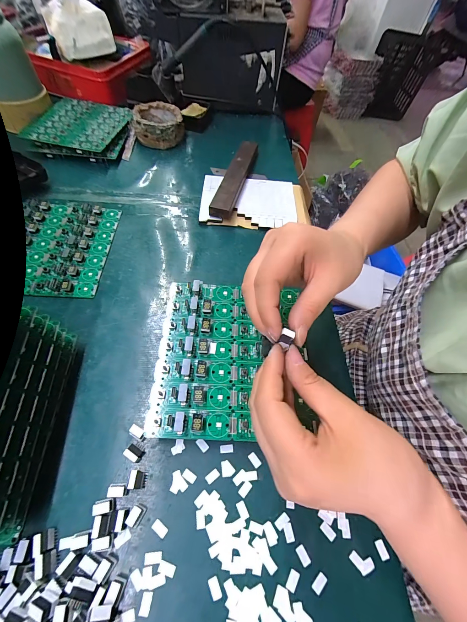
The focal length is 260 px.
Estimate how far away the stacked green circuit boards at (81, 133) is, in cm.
44.8
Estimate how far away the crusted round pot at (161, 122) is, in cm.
46.6
